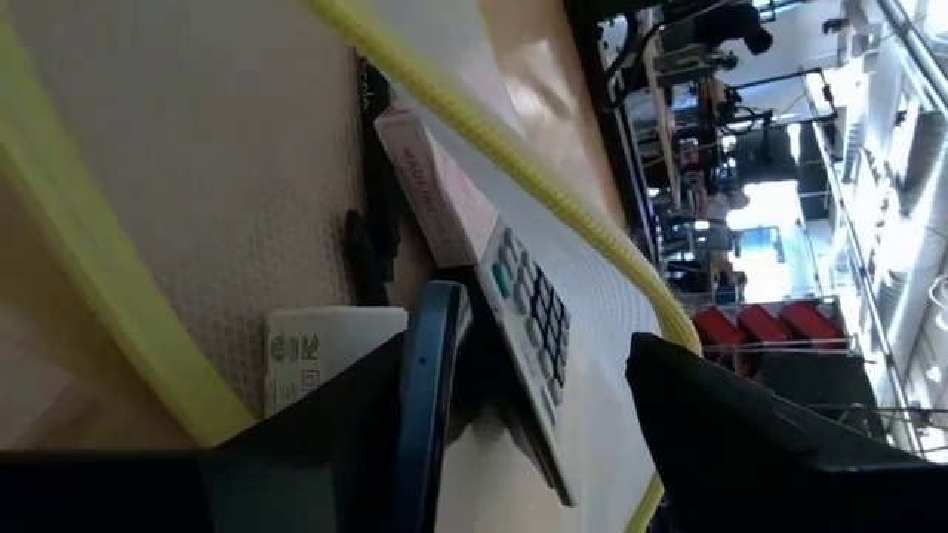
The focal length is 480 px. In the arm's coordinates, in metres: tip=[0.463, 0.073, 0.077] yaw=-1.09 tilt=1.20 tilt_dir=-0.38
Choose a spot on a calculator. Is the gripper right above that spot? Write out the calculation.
Calculator: at (522, 320)
Spot straight below the gripper: (287, 363)
Error right in the image ≈ 0.098 m
Error up in the image ≈ 0.027 m
Image right, in the arm's axes = (cos(yaw), sin(yaw)) = (cos(-1.09), sin(-1.09)) = (0.462, -0.887)
Image up, in the arm's axes = (-sin(yaw), cos(yaw)) = (0.887, 0.462)
Move = error right × image right + error up × image up = 0.098 × (0.462, -0.887) + 0.027 × (0.887, 0.462) = (0.069, -0.074) m
New position = tip + move = (0.463, 0.073) + (0.069, -0.074) = (0.532, -0.001) m
Distance to move = √(0.069² + (-0.074)²) = 0.101 m
Lined up (within 0.02 m)? 0.101 ≥ 0.02, so no
